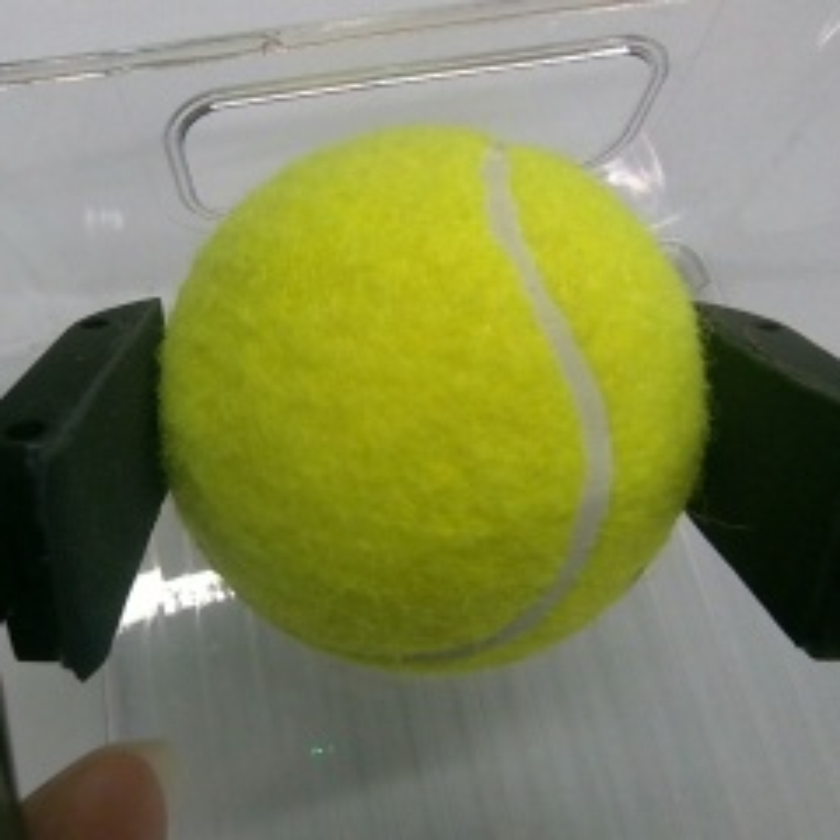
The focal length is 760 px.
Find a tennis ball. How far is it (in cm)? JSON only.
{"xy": [435, 379], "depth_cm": 7.7}
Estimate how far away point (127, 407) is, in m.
0.091
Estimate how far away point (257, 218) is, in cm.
8.8
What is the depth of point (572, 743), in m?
0.147
